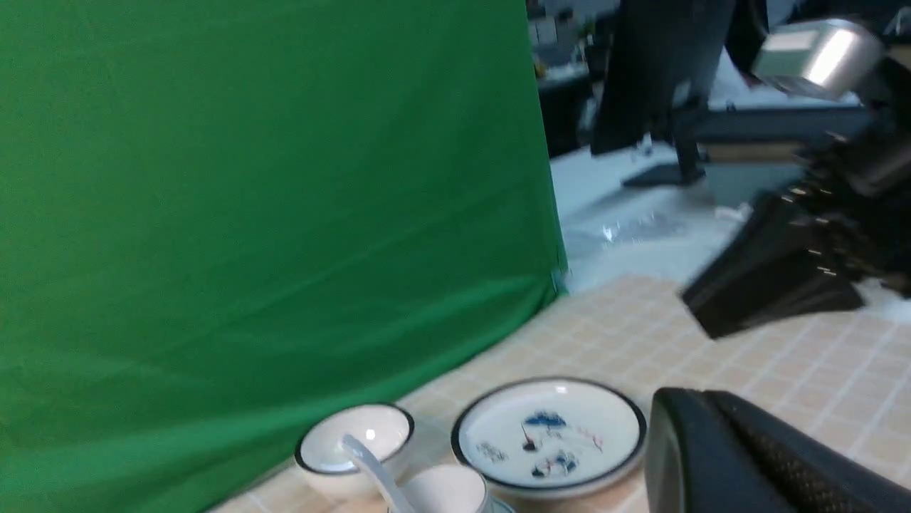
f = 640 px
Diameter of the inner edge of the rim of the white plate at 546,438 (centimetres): 17.6
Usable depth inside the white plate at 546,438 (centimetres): 1.7
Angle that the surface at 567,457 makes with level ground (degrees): 1
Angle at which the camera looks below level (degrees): 18
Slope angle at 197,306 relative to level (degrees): 87
